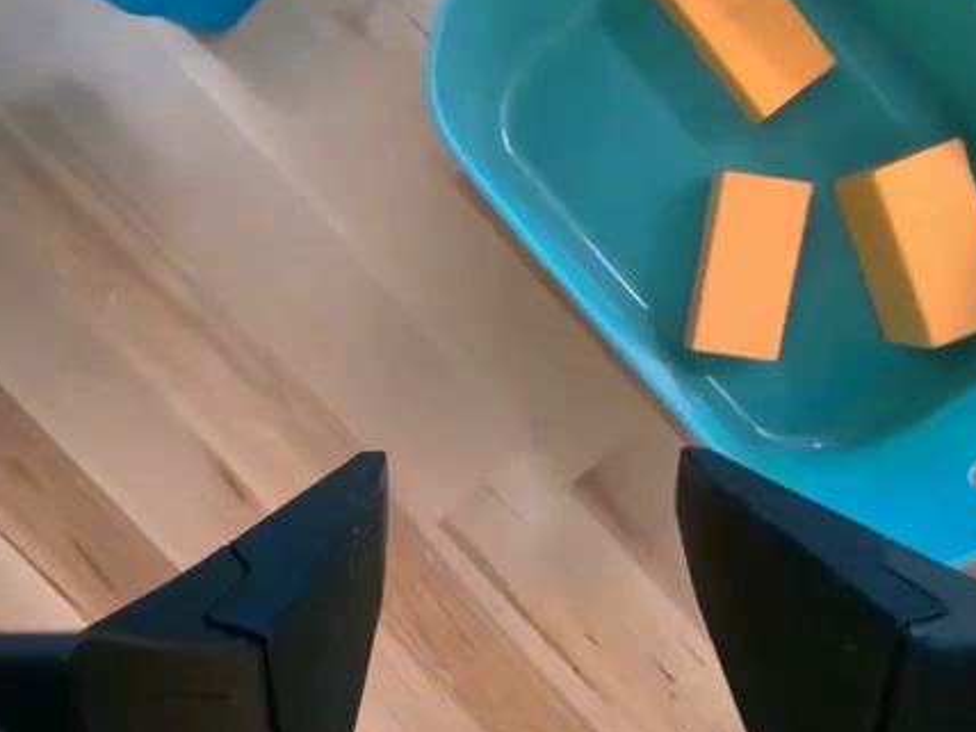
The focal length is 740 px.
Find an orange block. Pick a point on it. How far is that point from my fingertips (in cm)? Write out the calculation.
Where the fingertips would meet: pixel (542, 481), depth ≈ 10.9 cm
Orange block: pixel (915, 213), depth ≈ 23.0 cm
Forward = object depth - fingertip depth = 23.0 - 10.9 = 12.1 cm
Right of the fingertips ≈ 12.9 cm
Down from the fingertips ≈ -6.3 cm
Total distance = √(forward² + right² + down²) = √(12.1² + 12.9² + (-6.3)²) = 18.8 cm
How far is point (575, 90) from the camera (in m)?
0.26
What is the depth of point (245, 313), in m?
0.28
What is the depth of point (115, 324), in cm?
27.8
